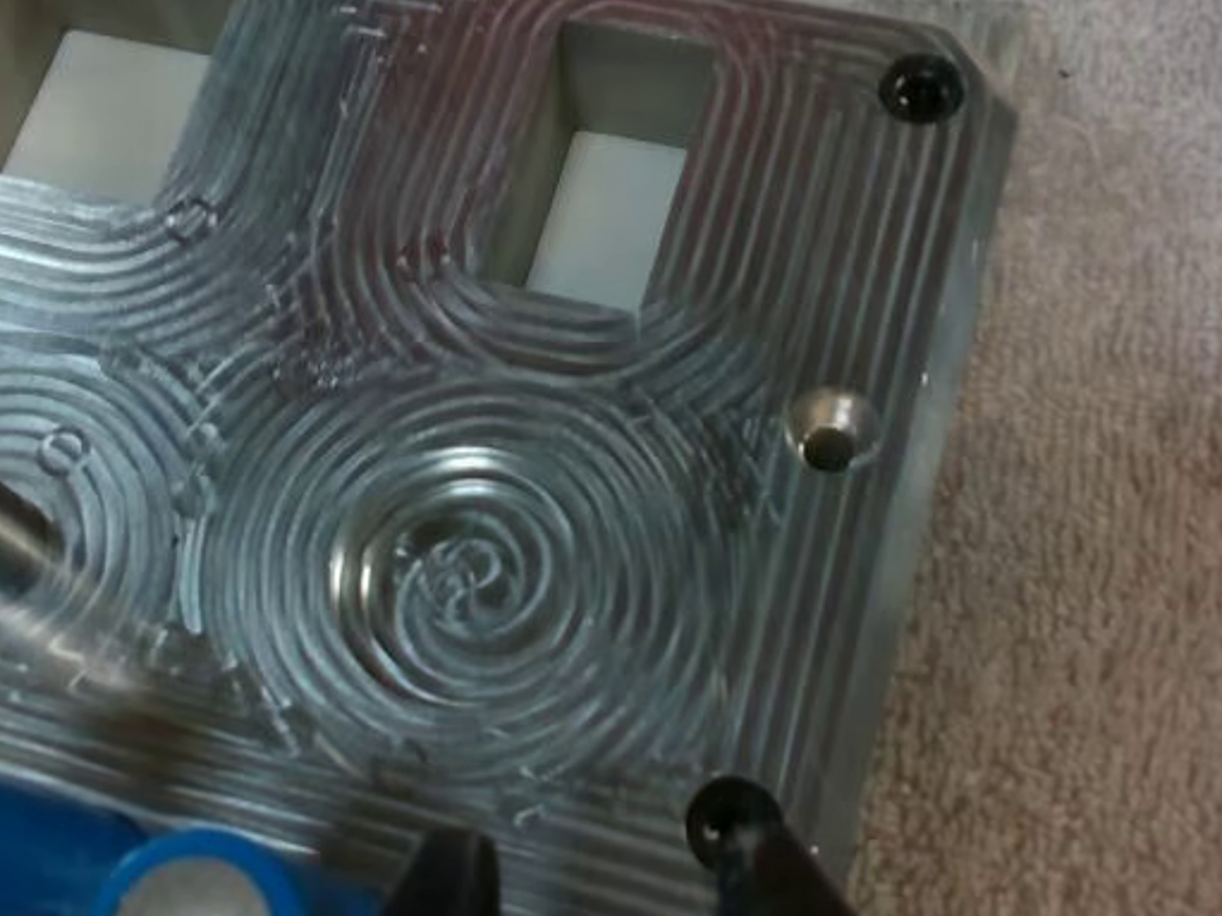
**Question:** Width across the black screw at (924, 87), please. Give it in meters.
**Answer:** 0.010 meters

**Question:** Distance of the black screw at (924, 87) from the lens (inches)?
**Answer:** 7.3 inches

